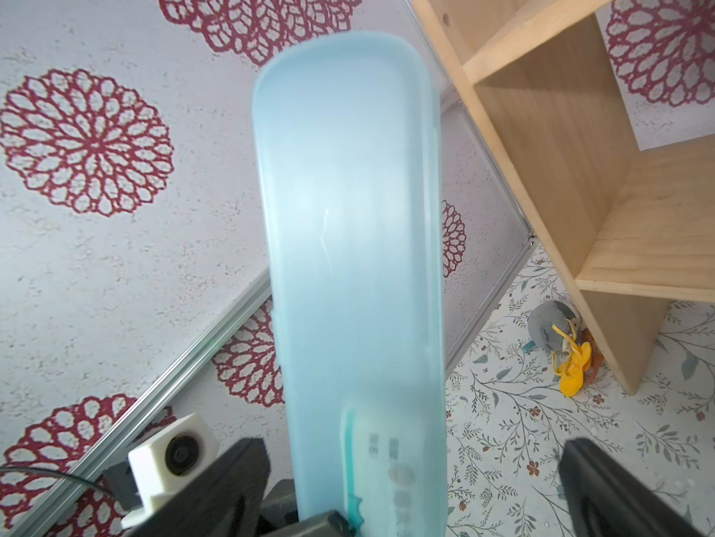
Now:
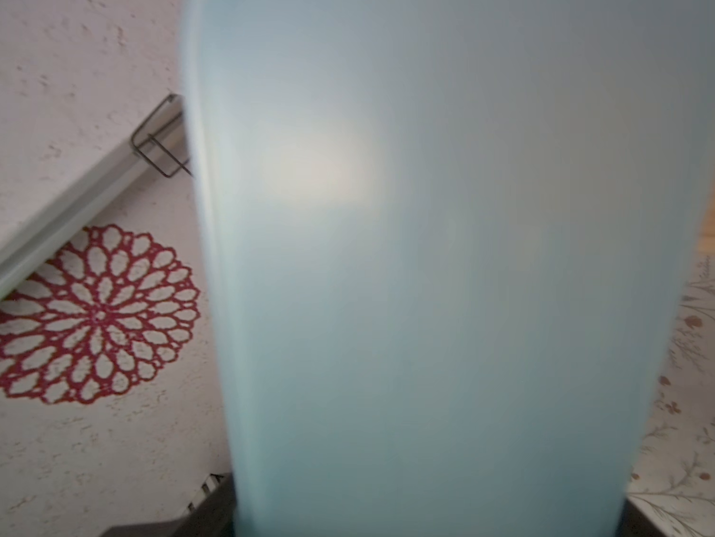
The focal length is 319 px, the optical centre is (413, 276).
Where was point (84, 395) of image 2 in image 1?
[266, 400]
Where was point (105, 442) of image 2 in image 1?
[273, 438]
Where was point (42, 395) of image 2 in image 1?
[245, 395]
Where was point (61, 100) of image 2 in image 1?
hidden
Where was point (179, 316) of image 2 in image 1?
hidden
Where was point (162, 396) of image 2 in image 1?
hidden
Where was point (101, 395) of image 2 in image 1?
[275, 402]
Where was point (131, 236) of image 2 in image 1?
hidden
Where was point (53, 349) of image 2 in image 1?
[254, 365]
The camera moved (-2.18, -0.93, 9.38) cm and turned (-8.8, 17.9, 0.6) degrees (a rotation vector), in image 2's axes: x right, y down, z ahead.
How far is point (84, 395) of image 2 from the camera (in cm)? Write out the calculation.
In image 1: (266, 400)
Lens distortion: small, but non-square pixels can throw off triangulation
Estimated depth ≈ 39.4 cm
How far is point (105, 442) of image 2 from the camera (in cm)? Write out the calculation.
In image 1: (273, 438)
Lens distortion: small, but non-square pixels can throw off triangulation
Estimated depth ≈ 41.9 cm
